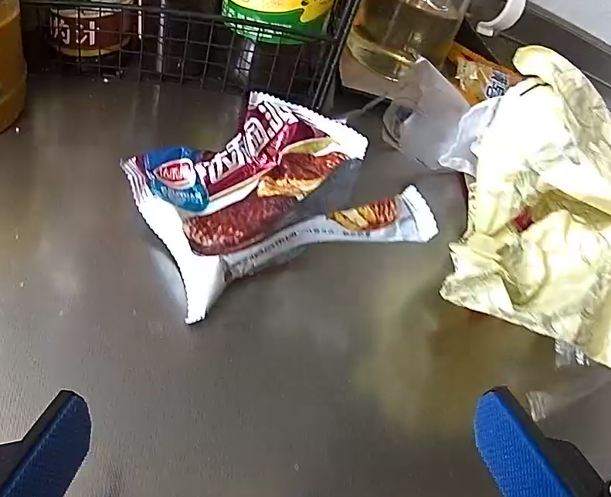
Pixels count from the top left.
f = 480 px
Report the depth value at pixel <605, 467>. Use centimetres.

19.1 cm

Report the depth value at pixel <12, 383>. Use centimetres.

14.7 cm

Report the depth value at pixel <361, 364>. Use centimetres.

19.4 cm

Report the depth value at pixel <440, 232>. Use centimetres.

25.7 cm

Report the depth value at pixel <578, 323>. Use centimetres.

15.3 cm

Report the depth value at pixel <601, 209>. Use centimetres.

17.5 cm

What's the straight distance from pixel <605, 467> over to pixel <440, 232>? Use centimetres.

16.0 cm

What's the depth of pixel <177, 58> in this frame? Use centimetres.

26.4 cm

